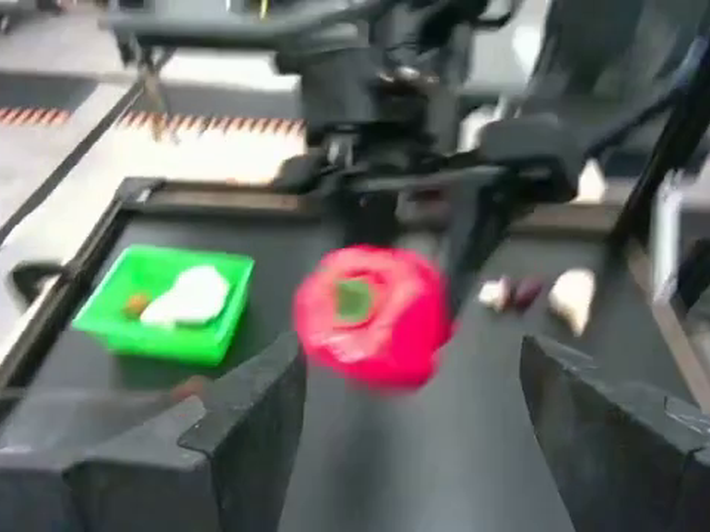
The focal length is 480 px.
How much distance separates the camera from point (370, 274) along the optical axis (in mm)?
277

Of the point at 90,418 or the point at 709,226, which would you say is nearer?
the point at 90,418

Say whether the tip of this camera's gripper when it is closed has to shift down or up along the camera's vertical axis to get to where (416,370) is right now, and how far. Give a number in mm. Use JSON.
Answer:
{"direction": "down", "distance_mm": 38}

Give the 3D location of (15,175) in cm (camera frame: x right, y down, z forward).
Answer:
(-157.3, -42.2, 226.4)

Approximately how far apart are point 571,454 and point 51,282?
0.64 meters

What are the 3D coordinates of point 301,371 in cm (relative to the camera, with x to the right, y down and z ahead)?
(-1.1, 2.1, 9.7)

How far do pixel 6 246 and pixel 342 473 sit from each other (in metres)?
2.02

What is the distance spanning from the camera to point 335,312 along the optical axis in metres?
0.27

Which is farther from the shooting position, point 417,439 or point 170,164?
point 170,164

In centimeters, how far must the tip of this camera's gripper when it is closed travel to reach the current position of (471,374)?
43.1

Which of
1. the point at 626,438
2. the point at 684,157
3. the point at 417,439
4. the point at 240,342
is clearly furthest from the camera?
the point at 684,157

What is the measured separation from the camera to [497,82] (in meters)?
0.93

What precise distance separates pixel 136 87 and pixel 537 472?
3.14m

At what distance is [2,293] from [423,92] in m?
1.99

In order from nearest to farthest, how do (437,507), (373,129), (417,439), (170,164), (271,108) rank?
(373,129), (437,507), (417,439), (170,164), (271,108)

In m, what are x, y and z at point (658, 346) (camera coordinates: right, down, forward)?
(0.355, 0.094, 0.542)

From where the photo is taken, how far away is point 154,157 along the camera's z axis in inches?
93.42

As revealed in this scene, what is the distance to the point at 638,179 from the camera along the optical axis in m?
0.65

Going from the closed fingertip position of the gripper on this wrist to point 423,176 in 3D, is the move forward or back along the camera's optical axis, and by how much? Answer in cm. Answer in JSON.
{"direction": "forward", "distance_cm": 17.9}

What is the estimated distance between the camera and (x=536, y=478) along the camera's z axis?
432 mm

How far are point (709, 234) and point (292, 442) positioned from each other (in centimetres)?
78.3

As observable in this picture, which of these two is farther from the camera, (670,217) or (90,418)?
(670,217)

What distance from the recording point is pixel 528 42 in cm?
109.7

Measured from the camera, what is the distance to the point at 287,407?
3.47 inches

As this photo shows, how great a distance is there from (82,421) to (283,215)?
360mm

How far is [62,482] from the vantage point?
0.115 ft

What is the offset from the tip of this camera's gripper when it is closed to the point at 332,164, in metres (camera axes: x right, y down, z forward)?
(-0.029, -0.087, 0.208)
